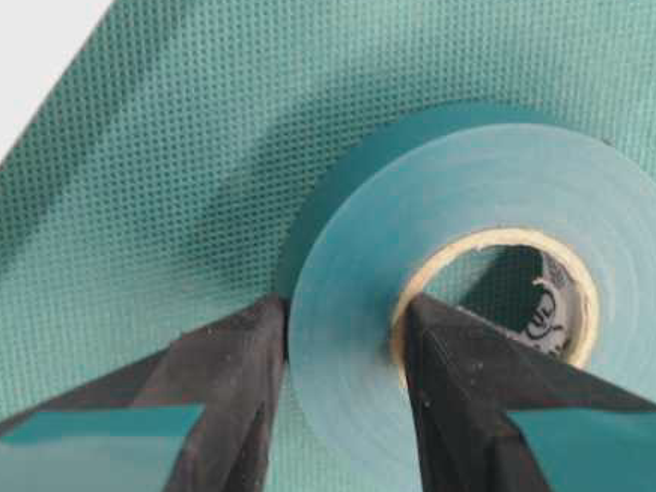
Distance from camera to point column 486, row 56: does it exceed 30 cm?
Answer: no
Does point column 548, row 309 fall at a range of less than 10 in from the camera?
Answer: yes
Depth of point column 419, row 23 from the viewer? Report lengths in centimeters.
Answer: 16.2
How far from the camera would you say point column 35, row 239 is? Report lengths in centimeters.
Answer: 16.2
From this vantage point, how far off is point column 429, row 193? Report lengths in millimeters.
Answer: 155
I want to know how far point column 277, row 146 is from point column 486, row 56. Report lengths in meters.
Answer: 0.039
